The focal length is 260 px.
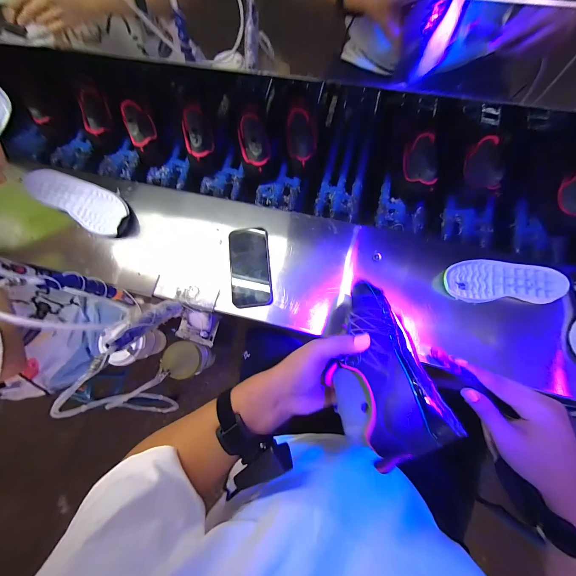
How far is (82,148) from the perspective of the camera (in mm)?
708

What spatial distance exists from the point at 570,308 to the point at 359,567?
1.866 feet

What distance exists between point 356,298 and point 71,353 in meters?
0.676

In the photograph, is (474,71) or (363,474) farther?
(474,71)

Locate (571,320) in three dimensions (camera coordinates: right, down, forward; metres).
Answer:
(0.522, 0.059, 0.475)

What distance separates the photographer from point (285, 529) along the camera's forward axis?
235 mm

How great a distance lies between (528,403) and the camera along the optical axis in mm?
281

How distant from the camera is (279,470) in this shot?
0.289 meters

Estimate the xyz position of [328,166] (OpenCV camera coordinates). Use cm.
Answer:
(9.7, -29.5, 62.7)

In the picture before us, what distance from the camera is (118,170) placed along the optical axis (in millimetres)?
676

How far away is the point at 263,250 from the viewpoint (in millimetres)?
531

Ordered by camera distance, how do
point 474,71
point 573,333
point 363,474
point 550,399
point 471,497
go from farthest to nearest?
point 474,71, point 471,497, point 573,333, point 363,474, point 550,399

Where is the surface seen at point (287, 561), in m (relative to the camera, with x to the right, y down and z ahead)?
(-0.001, 0.218, 0.206)

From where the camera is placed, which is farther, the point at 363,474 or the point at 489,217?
the point at 489,217

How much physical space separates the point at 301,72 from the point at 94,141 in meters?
0.584

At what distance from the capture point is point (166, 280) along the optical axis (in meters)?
0.548

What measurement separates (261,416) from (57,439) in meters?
1.262

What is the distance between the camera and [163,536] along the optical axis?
0.227 m

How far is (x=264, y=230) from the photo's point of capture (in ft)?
1.803

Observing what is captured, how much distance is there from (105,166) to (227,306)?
522 millimetres

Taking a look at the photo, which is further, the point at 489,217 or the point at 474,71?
the point at 474,71

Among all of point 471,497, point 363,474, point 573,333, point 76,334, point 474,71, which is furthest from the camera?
point 474,71

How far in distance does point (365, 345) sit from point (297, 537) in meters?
0.181
